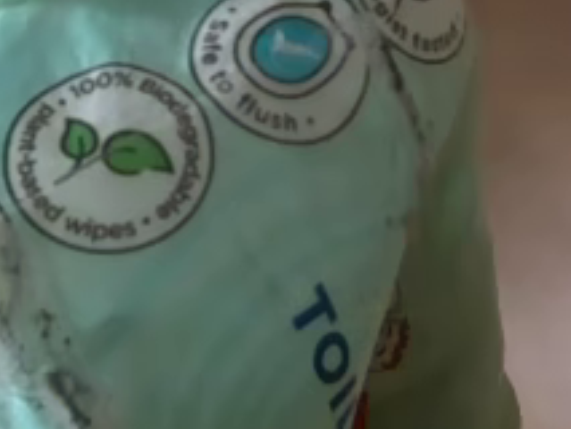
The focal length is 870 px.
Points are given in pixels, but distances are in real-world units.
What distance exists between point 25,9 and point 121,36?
11 mm

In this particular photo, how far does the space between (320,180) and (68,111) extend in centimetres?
2.5

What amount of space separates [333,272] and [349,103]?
17 millimetres

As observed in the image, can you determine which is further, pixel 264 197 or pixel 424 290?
pixel 424 290

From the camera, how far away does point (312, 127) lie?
0.08 m

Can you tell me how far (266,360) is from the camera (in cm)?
7.8

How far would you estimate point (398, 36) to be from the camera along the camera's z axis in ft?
0.29

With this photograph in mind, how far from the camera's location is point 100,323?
7.6 cm

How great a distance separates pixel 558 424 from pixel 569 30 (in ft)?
0.52

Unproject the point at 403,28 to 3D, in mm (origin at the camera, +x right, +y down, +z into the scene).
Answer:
(12, -19, 90)

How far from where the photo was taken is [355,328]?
0.08 meters

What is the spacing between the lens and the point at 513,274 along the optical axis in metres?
0.38

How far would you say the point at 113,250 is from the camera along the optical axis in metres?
0.08

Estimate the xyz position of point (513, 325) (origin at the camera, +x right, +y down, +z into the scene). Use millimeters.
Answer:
(95, 46, 376)

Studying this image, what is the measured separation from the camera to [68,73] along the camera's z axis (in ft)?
0.27

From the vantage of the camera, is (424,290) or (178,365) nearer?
(178,365)

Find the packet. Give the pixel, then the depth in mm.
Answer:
[191,223], 79 mm

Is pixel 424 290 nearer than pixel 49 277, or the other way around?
pixel 49 277
